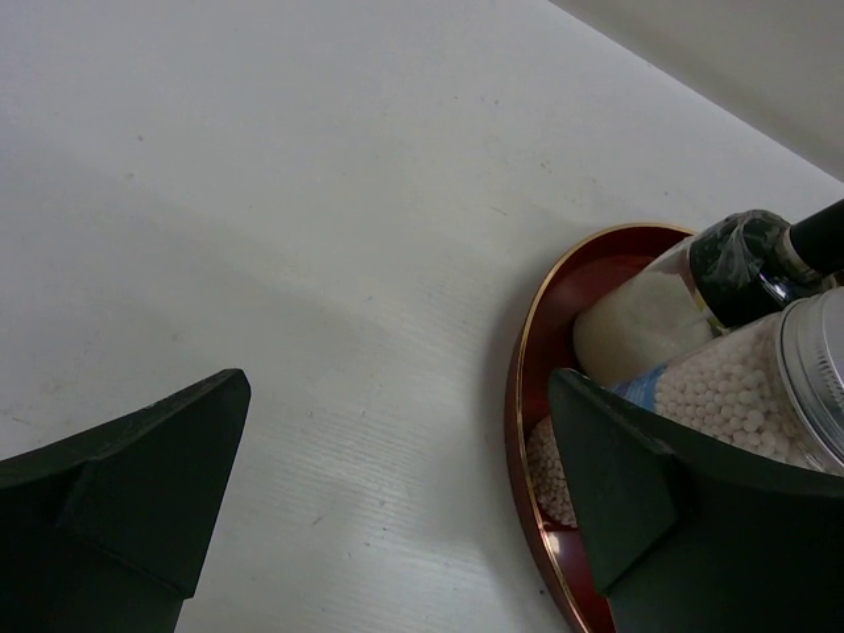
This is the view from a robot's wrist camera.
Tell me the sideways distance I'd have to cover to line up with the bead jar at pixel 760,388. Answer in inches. Right 4.2in
